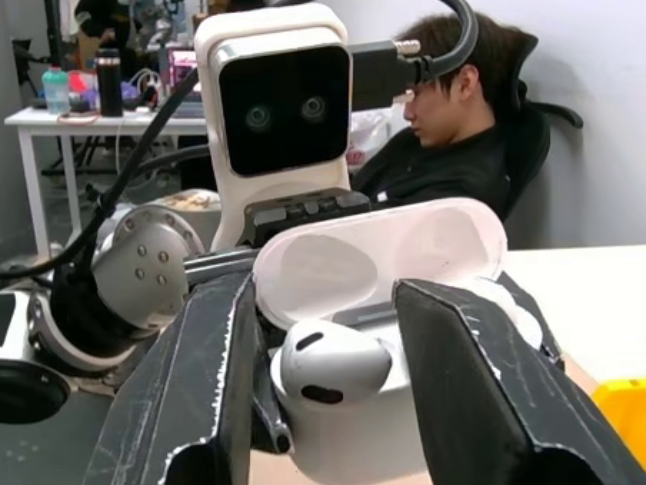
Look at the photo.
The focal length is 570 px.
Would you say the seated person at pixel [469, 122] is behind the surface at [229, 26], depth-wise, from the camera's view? yep
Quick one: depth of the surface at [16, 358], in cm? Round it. 29 cm
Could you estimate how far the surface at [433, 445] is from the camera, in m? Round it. 0.08 m
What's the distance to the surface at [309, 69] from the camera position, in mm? 164 mm
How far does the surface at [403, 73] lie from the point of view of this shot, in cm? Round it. 19 cm
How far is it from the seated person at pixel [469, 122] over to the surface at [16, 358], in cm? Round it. 99 cm
